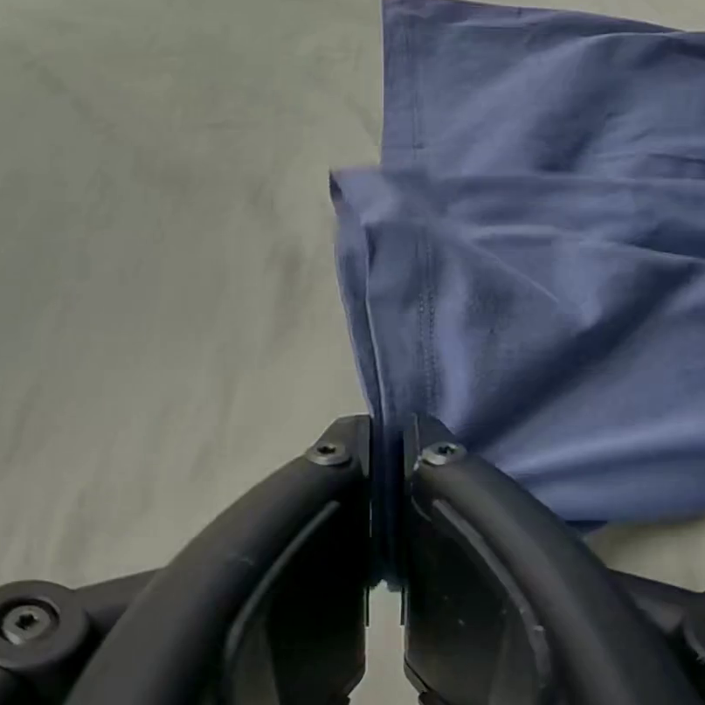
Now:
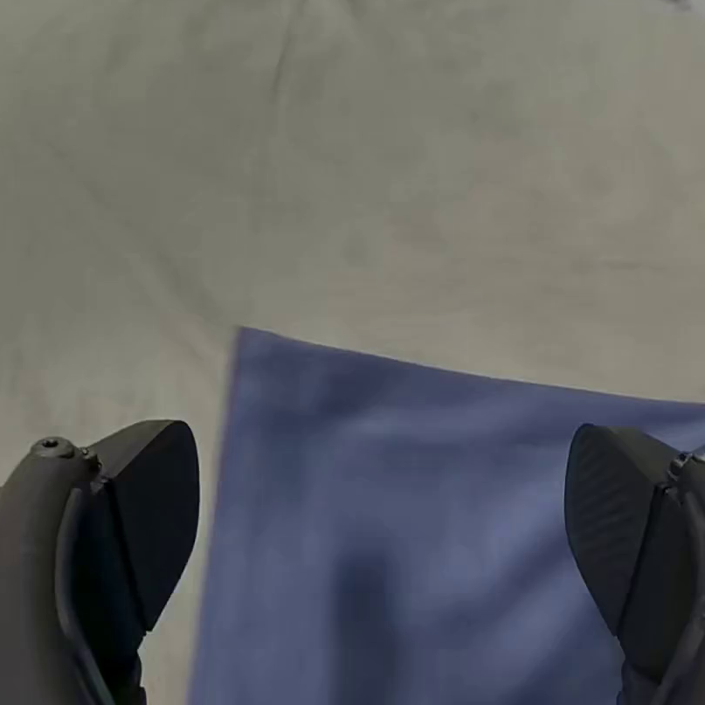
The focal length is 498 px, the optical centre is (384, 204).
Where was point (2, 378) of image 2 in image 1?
[271, 45]
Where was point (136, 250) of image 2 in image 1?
out of view
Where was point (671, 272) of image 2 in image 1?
[689, 4]
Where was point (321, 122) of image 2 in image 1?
out of view
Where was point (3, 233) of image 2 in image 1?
out of view
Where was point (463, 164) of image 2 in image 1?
out of view
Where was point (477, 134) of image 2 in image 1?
out of view
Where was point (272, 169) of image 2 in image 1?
out of view
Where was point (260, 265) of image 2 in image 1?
out of view
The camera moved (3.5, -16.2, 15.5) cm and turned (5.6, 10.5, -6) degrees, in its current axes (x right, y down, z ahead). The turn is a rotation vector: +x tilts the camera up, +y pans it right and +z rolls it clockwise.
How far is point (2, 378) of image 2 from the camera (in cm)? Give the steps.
Match in image 1: (271, 45)
Lens distortion: too large to triangulate
Depth ≈ 16.2 cm
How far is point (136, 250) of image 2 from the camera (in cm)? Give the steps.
Match in image 1: out of view, so can't triangulate
Depth ≈ 22.4 cm
